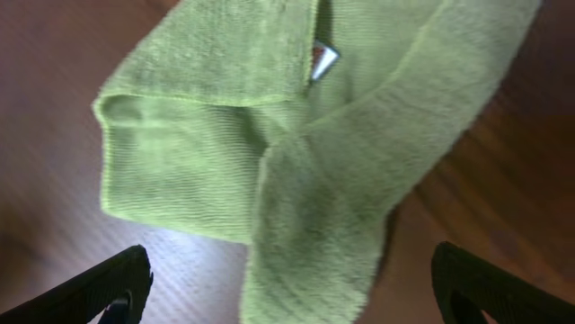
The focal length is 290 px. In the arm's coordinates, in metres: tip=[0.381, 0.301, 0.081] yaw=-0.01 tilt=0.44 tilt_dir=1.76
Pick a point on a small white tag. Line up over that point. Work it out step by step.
Small white tag: pixel (326, 55)
Going straight down, the gripper lands at: (298, 218)
Offset right in the picture ≈ 0.017 m
Offset up in the picture ≈ 0.099 m
Picture right, in the arm's axes = (cos(yaw), sin(yaw)) = (cos(-0.01), sin(-0.01)) = (1.000, -0.010)
Picture up, in the arm's axes = (-sin(yaw), cos(yaw)) = (0.010, 1.000)
Move = offset right × picture right + offset up × picture up = 0.017 × (1.000, -0.010) + 0.099 × (0.010, 1.000) = (0.018, 0.099) m
Target = tip + move = (0.381, 0.301) + (0.018, 0.099) = (0.399, 0.400) m
Length of the move = √(0.018² + 0.099²) = 0.101 m
Already lined up (within 0.02 m)? 0.101 ≥ 0.02, so no
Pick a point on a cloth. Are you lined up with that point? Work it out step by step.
Cloth: pixel (262, 158)
Going straight down, the gripper lands at: (298, 218)
Offset right in the picture ≈ -0.022 m
Offset up in the picture ≈ 0.036 m
Picture right, in the arm's axes = (cos(yaw), sin(yaw)) = (cos(-0.01), sin(-0.01)) = (1.000, -0.010)
Picture up, in the arm's axes = (-sin(yaw), cos(yaw)) = (0.010, 1.000)
Move = offset right × picture right + offset up × picture up = -0.022 × (1.000, -0.010) + 0.036 × (0.010, 1.000) = (-0.022, 0.036) m
Target = tip + move = (0.381, 0.301) + (-0.022, 0.036) = (0.359, 0.337) m
Length of the move = √((-0.022)² + 0.036²) = 0.042 m
Lined up (within 0.02 m)? 0.042 ≥ 0.02, so no
